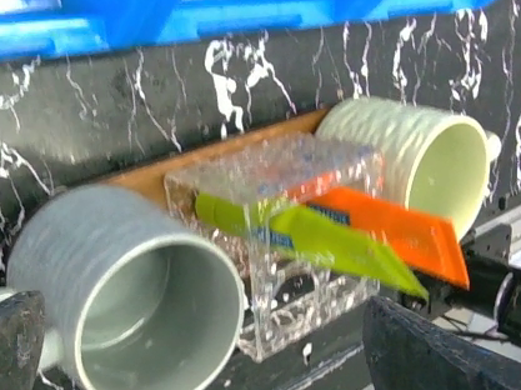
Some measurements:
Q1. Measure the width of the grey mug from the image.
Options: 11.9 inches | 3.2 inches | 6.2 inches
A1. 3.2 inches

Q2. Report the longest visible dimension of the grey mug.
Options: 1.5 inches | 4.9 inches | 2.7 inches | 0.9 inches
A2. 4.9 inches

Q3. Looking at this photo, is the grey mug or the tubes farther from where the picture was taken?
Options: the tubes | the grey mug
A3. the grey mug

